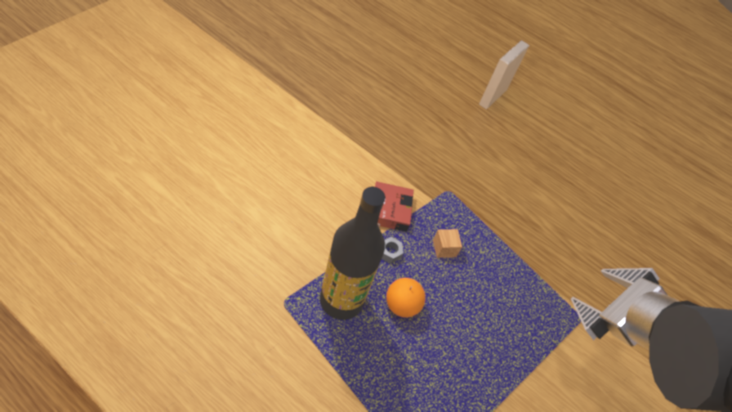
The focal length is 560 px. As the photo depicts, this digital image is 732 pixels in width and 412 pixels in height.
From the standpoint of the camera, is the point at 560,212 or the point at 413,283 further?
the point at 560,212

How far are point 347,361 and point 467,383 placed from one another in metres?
0.20

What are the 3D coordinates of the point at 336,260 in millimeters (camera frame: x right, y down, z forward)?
(-41, 77, 791)

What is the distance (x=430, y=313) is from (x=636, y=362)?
1.221 feet

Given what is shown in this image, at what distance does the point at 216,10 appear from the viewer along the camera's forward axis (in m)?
2.30

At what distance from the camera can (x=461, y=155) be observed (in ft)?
6.78

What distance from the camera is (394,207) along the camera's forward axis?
3.413 feet

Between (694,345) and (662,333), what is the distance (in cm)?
4.8

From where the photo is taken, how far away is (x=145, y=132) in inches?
42.55

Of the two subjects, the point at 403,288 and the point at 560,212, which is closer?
the point at 403,288

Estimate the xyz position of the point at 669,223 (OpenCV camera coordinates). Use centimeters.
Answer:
(111.6, 6.5, 204.9)

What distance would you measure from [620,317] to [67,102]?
1.04m

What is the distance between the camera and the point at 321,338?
900 millimetres

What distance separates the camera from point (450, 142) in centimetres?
209.5

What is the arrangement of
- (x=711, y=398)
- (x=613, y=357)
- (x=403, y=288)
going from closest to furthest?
1. (x=711, y=398)
2. (x=403, y=288)
3. (x=613, y=357)

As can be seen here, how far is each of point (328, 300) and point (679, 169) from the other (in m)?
1.89

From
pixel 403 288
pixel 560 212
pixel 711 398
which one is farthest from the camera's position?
pixel 560 212

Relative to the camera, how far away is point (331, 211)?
3.440 feet

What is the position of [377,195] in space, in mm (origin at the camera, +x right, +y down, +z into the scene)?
(15, -13, 705)

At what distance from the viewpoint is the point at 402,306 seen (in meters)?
0.91

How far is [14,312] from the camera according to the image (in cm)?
84.4

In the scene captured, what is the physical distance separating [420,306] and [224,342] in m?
0.32
